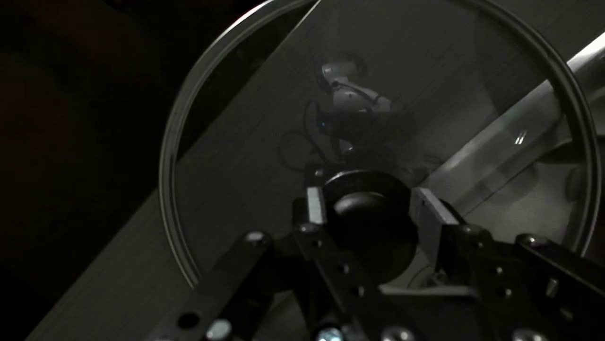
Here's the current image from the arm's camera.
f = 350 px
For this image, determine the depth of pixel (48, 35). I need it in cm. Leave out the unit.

101.3

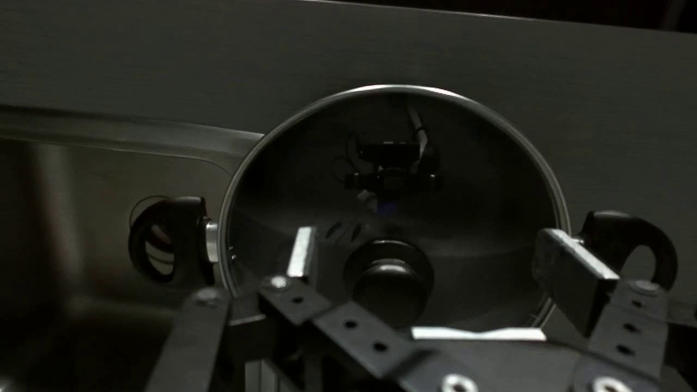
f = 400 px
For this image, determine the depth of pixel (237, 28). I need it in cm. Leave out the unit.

34.3

